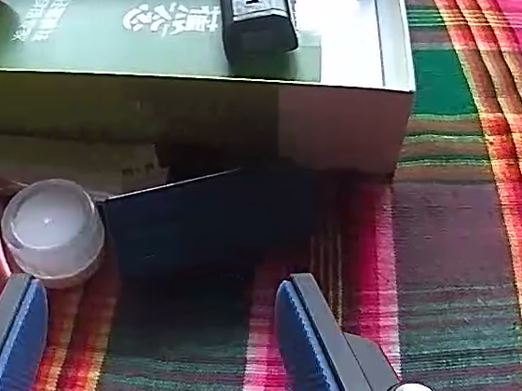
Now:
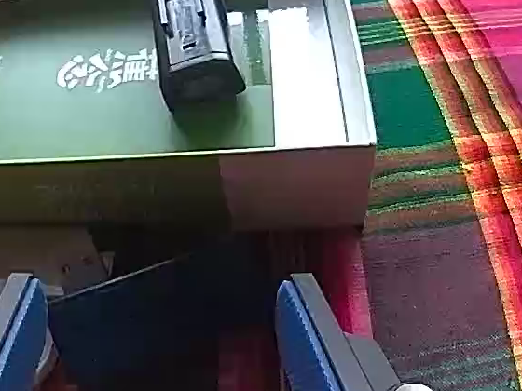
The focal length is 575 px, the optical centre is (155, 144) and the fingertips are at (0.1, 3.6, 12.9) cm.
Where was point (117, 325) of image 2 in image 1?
[166, 229]
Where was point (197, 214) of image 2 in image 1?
[248, 142]
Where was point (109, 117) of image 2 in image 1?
[170, 58]
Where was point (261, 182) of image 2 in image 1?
[312, 117]
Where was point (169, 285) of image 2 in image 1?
[217, 197]
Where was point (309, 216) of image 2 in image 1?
[347, 155]
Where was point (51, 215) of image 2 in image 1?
[112, 133]
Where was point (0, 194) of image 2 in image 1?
[66, 107]
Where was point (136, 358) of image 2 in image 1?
[184, 258]
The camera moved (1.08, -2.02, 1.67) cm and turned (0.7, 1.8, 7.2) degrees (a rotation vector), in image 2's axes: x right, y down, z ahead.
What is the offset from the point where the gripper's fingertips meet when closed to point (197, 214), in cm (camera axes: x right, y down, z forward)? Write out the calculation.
In image 1: (248, 142)
Lens distortion: small
Without the rotation = (248, 142) rotated by (-0.7, -1.8, -7.2) degrees = (229, 139)
Disparity in y = 139 - 214 = -75 px
Pixels from centre = 139 - 144 = -5 px
Depth = (focal length · move down - pixels from centre · move ahead) / disparity = (575 · (-2.02) - (-5) · 1.67) / (-75) = (-1161.5 - (-8.35)) / (-75) = -1153.15 / (-75) = 15.4 cm
Right of the camera = (x - centre x) · depth / focal length = (197 - 155) · 15.4 / 575 = 1.1 cm
Down from the camera = (y - centre y) · depth / focal length = (214 - 144) · 15.4 / 575 = 1.9 cm
From the fingertips = (right, down, depth) - fingertips = (1.1, 1.9, 15.4) - (0.1, 3.6, 12.9) = (1.0, -1.7, 2.5) cm
Between the fingers? no
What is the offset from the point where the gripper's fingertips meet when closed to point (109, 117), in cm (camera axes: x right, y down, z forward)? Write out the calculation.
In image 1: (170, 58)
Lens distortion: small
Without the rotation = (170, 58) rotated by (-0.7, -1.8, -7.2) degrees = (142, 65)
Disparity in y = 65 - 117 = -52 px
Pixels from centre = 65 - 144 = -79 px
Depth = (focal length · move down - pixels from centre · move ahead) / disparity = (575 · (-2.02) - (-79) · 1.67) / (-52) = (-1161.5 - (-131.93)) / (-52) = -1029.57 / (-52) = 19.8 cm
Right of the camera = (x - centre x) · depth / focal length = (109 - 155) · 19.8 / 575 = -1.6 cm
Down from the camera = (y - centre y) · depth / focal length = (117 - 144) · 19.8 / 575 = -0.9 cm
From the fingertips = (right, down, depth) - fingertips = (-1.6, -0.9, 19.8) - (0.1, 3.6, 12.9) = (-1.7, -4.5, 6.9) cm
Between the fingers? no
